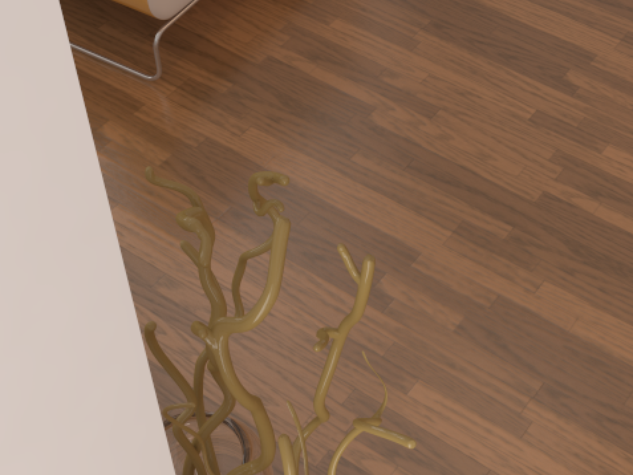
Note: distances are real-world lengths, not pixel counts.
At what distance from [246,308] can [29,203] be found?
1831mm

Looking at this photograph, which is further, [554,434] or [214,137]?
[214,137]

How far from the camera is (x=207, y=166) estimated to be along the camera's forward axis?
272 cm

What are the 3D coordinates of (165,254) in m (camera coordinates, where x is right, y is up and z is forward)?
(-0.32, -0.03, 2.56)

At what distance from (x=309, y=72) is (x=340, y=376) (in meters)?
0.90

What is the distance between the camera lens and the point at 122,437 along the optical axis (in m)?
0.83

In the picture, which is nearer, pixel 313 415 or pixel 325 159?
pixel 313 415

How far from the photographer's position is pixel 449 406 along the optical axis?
89.7 inches

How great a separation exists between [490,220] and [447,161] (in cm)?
20

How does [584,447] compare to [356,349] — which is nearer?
[584,447]

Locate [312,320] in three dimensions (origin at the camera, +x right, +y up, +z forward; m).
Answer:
(-0.01, -0.17, 2.43)

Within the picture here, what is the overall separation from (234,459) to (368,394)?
597 mm

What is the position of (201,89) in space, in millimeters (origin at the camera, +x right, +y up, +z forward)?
(-279, 361, 2890)

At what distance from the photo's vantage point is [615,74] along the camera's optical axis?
2.87 m

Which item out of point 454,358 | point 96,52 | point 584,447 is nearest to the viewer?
point 584,447

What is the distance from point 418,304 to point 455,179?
0.37 meters

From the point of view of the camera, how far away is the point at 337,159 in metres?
2.72

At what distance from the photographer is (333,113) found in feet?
9.25

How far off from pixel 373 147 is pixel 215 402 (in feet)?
2.45

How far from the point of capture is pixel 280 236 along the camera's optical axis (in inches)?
44.2

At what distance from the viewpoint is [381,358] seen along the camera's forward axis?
7.73 ft

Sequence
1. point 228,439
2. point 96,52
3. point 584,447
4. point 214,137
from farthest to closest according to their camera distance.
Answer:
point 96,52, point 214,137, point 584,447, point 228,439

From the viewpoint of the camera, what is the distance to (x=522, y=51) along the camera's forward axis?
2.94 m
